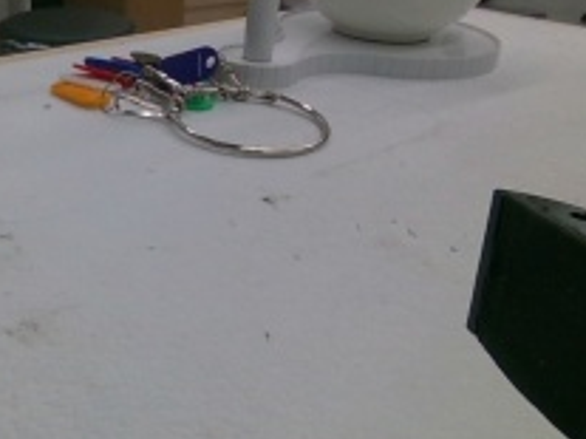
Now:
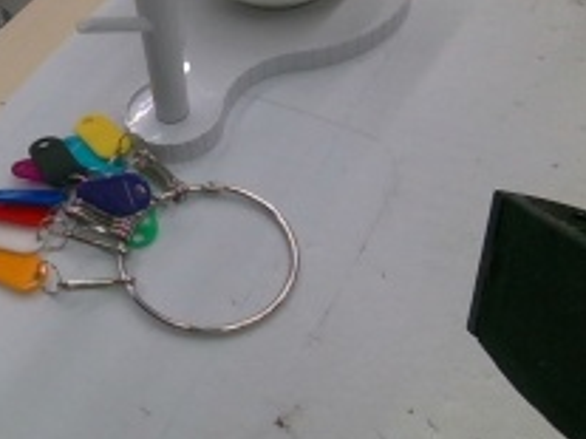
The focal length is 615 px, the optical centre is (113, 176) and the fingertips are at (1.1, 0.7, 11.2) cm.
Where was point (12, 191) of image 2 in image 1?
[103, 57]
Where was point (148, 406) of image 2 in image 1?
[155, 167]
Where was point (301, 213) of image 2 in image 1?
[344, 123]
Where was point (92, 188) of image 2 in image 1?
[169, 61]
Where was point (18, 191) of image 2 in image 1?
[108, 64]
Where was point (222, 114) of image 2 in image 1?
[297, 65]
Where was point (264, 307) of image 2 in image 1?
[284, 149]
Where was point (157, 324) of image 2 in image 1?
[186, 139]
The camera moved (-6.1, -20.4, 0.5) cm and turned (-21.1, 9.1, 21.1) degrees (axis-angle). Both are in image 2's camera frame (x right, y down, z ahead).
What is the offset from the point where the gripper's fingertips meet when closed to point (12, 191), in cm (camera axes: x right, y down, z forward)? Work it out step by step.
In image 1: (103, 57)
Lens distortion: small
Without the rotation = (103, 57) rotated by (21.1, -9.1, -21.1) degrees = (-101, -175)
Disparity in y = -175 - 191 = -366 px
Pixels from centre = -175 - 176 = -351 px
Depth = (focal length * move down - pixels from centre * move ahead) / disparity = (615 * (-20.4) - (-351) * 0.5) / (-366) = (-12546 - (-175.5)) / (-366) = -12370.5 / (-366) = 33.8 cm
Right of the camera = (x - centre x) * depth / focal length = (12 - 113) * 33.8 / 615 = -5.6 cm
Down from the camera = (y - centre y) * depth / focal length = (191 - 176) * 33.8 / 615 = 0.8 cm
Offset = (right, down, depth) - fingertips = (-5.6, 0.8, 33.8) - (1.1, 0.7, 11.2) = (-6.7, 0.1, 22.6) cm
Is that point where the fingertips would close? no
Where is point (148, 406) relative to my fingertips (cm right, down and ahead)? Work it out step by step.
In image 1: (155, 167)
Lens distortion: small
Without the rotation = (155, 167) rotated by (21.1, -9.1, -21.1) degrees = (7, -64)
Disparity in y = -64 - 406 = -470 px
Pixels from centre = -64 - 176 = -240 px
Depth = (focal length * move down - pixels from centre * move ahead) / disparity = (615 * (-20.4) - (-240) * 0.5) / (-470) = (-12546 - (-120)) / (-470) = -12426 / (-470) = 26.4 cm
Right of the camera = (x - centre x) * depth / focal length = (148 - 113) * 26.4 / 615 = 1.5 cm
Down from the camera = (y - centre y) * depth / focal length = (406 - 176) * 26.4 / 615 = 9.9 cm
Offset = (right, down, depth) - fingertips = (1.5, 9.9, 26.4) - (1.1, 0.7, 11.2) = (0.4, 9.2, 15.2) cm
Is that point where the fingertips would close? no
